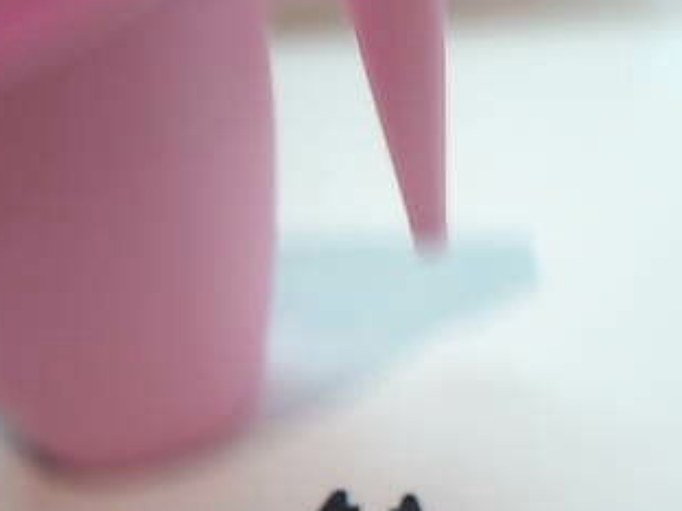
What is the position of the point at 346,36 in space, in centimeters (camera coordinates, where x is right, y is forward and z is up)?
(0.3, 69.7, 15.5)

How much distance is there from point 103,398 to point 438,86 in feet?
0.505

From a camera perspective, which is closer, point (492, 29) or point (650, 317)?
point (650, 317)

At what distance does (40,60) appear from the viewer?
0.850 ft

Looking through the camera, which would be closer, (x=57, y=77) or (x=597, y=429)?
(x=57, y=77)

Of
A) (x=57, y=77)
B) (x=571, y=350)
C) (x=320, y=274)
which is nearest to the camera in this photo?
(x=57, y=77)

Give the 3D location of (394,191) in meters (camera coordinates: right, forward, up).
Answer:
(0.028, 0.522, 0.034)

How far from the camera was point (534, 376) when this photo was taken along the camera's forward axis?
39.4cm

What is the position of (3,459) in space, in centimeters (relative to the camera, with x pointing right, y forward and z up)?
(-12.8, 41.6, -7.7)

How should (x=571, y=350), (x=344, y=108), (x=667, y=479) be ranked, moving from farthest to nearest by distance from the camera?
1. (x=344, y=108)
2. (x=571, y=350)
3. (x=667, y=479)

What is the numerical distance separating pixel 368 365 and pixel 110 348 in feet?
0.385

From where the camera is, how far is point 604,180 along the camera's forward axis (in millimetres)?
494

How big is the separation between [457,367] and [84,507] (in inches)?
5.76

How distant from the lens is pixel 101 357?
34.0 centimetres

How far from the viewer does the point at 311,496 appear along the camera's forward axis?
1.211ft

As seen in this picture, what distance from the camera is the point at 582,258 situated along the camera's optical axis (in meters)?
0.447

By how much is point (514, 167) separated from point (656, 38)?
172 millimetres

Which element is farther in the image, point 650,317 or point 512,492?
point 650,317

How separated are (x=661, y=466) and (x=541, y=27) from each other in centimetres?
38.4

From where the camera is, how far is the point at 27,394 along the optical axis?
0.357 m

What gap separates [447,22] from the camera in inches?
27.05

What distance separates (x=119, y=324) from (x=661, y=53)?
406 millimetres

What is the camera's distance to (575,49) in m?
0.619
